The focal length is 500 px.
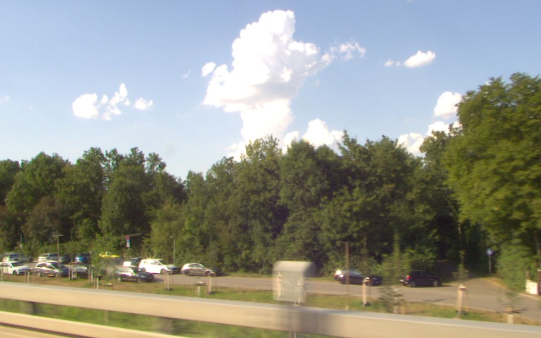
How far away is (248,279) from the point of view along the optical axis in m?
50.6

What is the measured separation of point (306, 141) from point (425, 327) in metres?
28.1

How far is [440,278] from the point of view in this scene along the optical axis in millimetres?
51173

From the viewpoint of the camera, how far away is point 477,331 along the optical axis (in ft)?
83.5

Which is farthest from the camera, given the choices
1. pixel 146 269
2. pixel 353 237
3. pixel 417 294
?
pixel 146 269

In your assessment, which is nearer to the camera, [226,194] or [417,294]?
[417,294]

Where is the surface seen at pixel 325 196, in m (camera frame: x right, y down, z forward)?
(6.29, 2.98, 56.78)

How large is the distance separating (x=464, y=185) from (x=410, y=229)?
24.5ft

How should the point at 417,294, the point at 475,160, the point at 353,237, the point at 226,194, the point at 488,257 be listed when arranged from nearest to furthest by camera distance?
the point at 417,294
the point at 475,160
the point at 353,237
the point at 488,257
the point at 226,194

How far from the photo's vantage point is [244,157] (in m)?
78.8

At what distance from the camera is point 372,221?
4925 cm

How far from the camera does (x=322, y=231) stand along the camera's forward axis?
173 ft

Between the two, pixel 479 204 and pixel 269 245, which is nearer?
pixel 479 204

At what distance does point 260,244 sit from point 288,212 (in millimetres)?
5106

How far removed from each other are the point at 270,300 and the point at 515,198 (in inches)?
1485

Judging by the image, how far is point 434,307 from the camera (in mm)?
35316

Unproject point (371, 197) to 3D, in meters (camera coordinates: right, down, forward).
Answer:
(11.18, 2.98, 54.55)

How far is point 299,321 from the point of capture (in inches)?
1098

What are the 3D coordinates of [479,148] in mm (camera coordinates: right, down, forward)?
(16868, -1577, 40388)

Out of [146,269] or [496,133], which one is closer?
[496,133]

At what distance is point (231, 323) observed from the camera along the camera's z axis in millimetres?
26713

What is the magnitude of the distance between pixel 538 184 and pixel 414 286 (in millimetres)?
13206

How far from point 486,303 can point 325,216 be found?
722 inches
